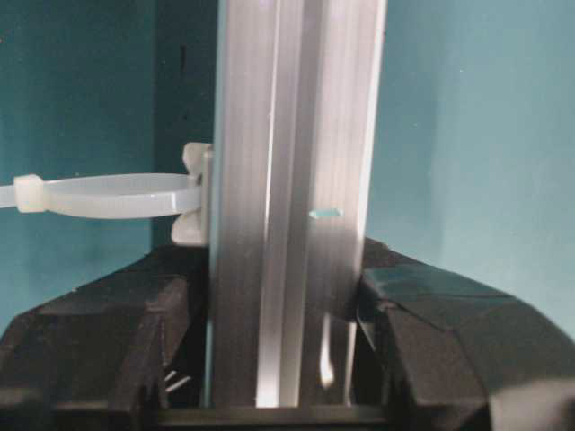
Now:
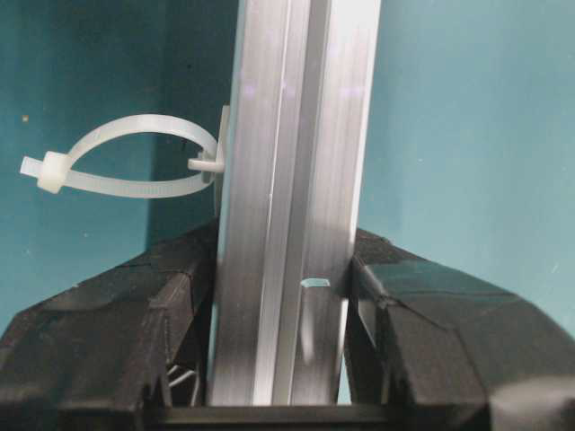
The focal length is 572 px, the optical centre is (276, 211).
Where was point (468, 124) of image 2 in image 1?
[490, 93]
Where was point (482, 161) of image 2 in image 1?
[508, 133]
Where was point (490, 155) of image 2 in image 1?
[517, 127]
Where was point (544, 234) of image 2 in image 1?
out of view
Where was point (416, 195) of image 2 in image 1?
[436, 175]
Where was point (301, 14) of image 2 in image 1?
out of view
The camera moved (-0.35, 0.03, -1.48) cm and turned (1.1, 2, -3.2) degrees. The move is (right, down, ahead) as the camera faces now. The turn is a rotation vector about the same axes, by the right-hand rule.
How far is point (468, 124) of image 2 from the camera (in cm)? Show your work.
In image 1: (490, 93)
Lens distortion: small
Corrected for the turn = (490, 93) rotated by (-1.1, -2, 3.2) degrees = (473, 117)
Disparity in y = 117 - 124 = -7 px, too small to triangulate
Depth by eye: about 18.0 cm
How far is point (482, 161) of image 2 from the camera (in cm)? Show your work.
In image 1: (508, 133)
Lens distortion: small
Corrected for the turn = (508, 133) rotated by (-1.1, -2, 3.2) degrees = (488, 157)
Disparity in x = 488 - 482 = 6 px, too small to triangulate
Depth by eye: about 18.2 cm
